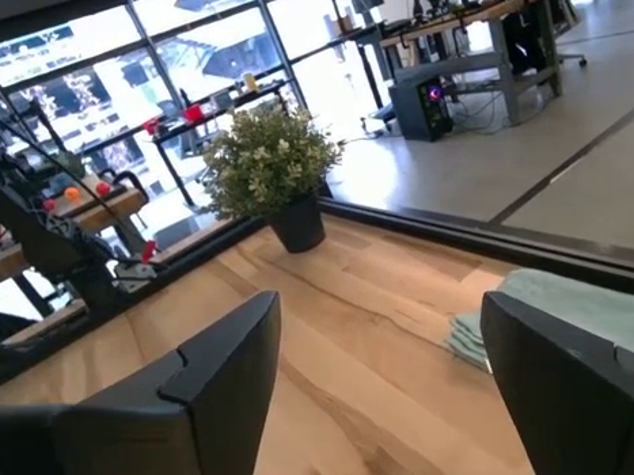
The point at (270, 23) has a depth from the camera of 3537 mm.
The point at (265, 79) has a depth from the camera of 3686 mm.
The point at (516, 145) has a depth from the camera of 2523 mm.
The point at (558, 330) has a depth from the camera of 79 mm.
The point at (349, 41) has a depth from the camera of 3243 mm.
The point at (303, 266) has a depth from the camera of 607 mm.
